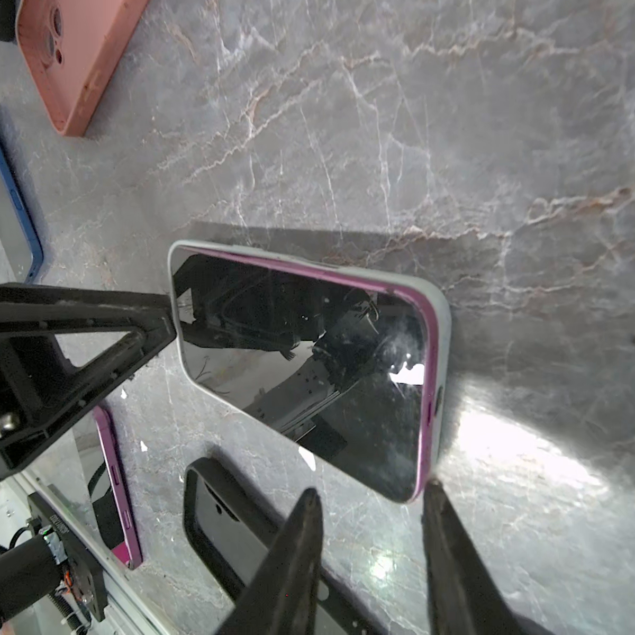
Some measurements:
**Splitting the image down the middle, would the right piece hold less or more of the pale phone case at (443, 307) than the left piece?
[1] less
[2] more**
[2]

**Would lifting the pink case at (84, 60) straight up in the picture leave it on the left side of the image?
[1] yes
[2] no**
[1]

**If the image centre were the origin and the x-axis pointed right, would the pink case at (84, 60)'s x value be negative or positive?
[1] negative
[2] positive**
[1]

